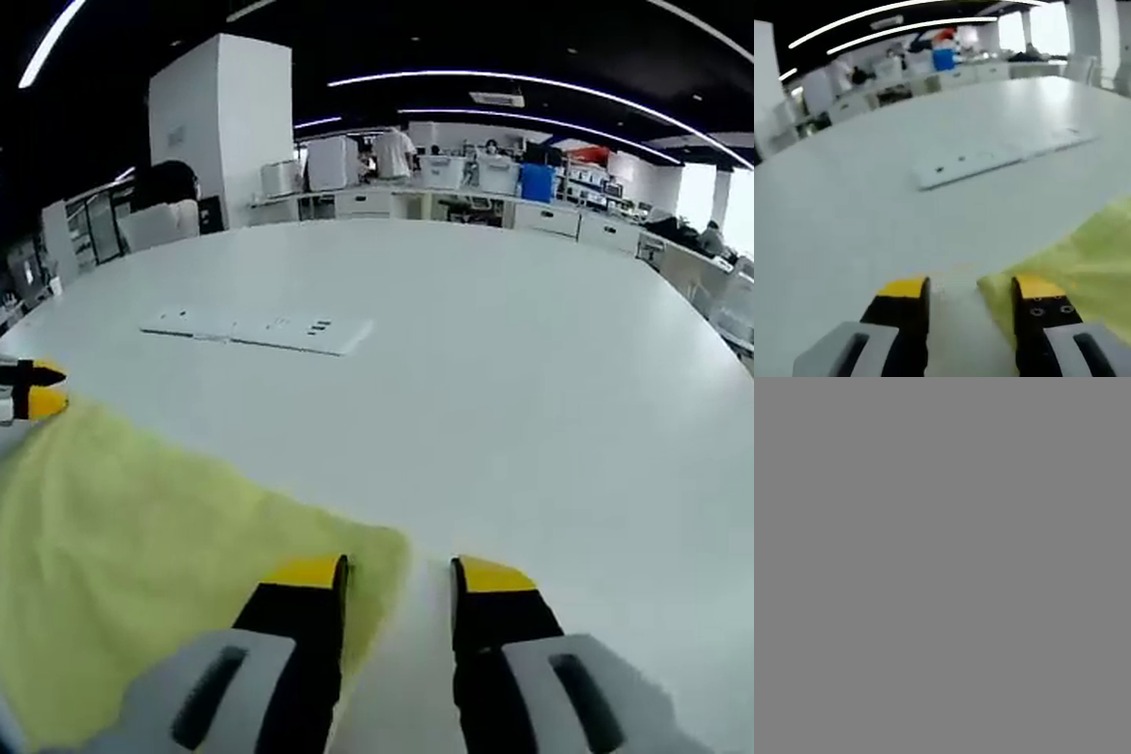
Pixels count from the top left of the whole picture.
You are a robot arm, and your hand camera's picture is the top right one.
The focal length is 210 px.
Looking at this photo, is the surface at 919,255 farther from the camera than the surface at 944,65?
No
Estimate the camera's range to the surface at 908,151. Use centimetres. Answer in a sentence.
The surface at 908,151 is at a depth of 31.9 cm.
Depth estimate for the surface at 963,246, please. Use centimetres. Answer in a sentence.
From the look of it, the surface at 963,246 is 15.3 cm from the camera.
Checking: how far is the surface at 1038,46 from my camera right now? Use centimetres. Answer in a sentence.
From where the picture was taken, the surface at 1038,46 is about 408.9 cm away.
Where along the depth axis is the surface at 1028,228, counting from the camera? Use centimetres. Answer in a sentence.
Seen from the camera, the surface at 1028,228 lies at a depth of 15.2 cm.
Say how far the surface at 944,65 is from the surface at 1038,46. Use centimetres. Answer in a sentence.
The 3D distance between the surface at 944,65 and the surface at 1038,46 comes to 416.8 cm.
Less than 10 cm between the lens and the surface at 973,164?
No
